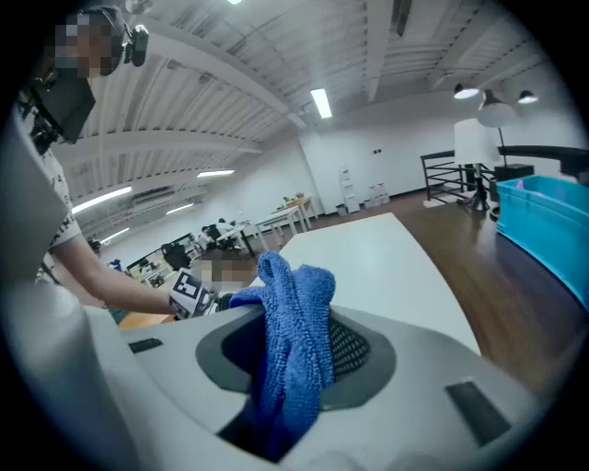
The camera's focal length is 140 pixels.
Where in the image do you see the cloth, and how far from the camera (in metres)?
[295, 336], 0.07 m
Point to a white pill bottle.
not in frame
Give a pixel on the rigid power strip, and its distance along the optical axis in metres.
no rigid power strip in this image
